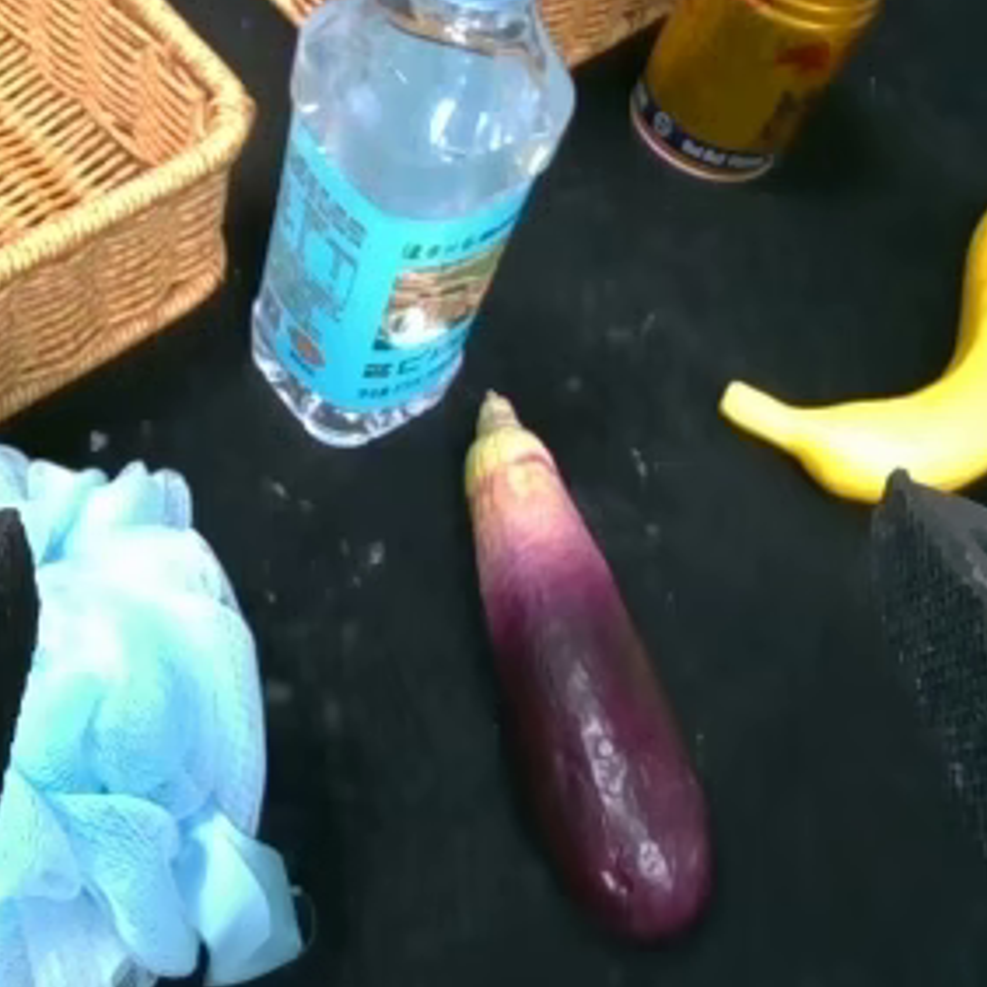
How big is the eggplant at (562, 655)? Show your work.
Physical size ~ 15.5 cm
Opposite edges: (480, 430), (666, 935)
Size in the image = sqrt((666 - 480)**2 + (935 - 430)**2) = 538 px
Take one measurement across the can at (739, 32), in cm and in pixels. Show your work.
Physical size ~ 6.2 cm
Opposite edges: (680, 3), (831, 77)
Size in the image = sqrt((831 - 680)**2 + (77 - 3)**2) = 168 px
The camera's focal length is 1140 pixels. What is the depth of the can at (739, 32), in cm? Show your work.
Depth = focal length * physical size / size in the image = 1140 * 6.2 / 168 = 42.1 cm
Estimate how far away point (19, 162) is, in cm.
37.4
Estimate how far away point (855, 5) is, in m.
0.389
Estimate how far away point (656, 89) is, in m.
0.439
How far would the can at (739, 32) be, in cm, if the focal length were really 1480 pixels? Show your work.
Depth = focal length * physical size / size in the image = 1480 * 6.2 / 168 = 54.6 cm
